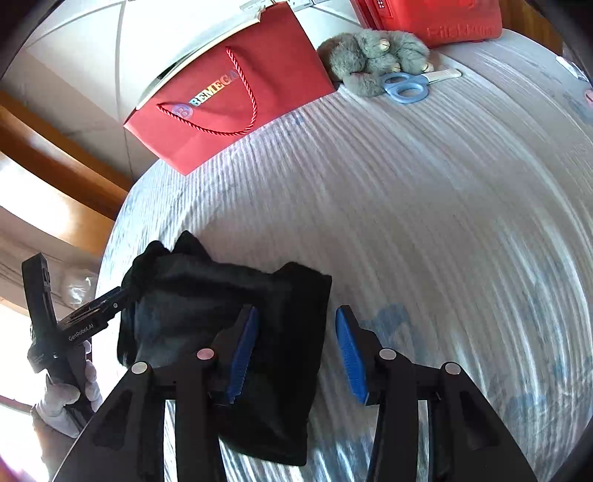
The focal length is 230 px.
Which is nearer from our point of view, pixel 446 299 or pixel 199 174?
pixel 446 299

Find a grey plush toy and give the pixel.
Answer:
(374, 56)

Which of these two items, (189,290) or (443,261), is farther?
(189,290)

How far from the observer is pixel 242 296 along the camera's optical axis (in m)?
0.175

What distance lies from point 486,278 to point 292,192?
0.187m

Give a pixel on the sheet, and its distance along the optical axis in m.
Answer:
(445,241), 0.141 m

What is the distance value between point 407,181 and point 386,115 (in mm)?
95

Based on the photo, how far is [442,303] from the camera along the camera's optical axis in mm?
128

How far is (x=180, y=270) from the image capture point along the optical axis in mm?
212

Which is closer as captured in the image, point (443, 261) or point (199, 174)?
point (443, 261)

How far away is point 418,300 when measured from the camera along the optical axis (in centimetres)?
13.7

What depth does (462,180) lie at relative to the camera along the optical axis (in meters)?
0.147

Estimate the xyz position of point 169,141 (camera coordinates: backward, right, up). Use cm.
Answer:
(-26.6, -18.1, 15.7)

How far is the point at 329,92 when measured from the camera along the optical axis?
0.255m

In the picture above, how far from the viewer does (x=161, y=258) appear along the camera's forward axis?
232 millimetres

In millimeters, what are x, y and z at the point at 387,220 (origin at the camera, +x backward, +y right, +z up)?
(-168, 72, 23)

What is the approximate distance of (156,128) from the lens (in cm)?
23.7

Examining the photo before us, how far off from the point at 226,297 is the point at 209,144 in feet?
0.784

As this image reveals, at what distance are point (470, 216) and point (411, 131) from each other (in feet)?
0.344
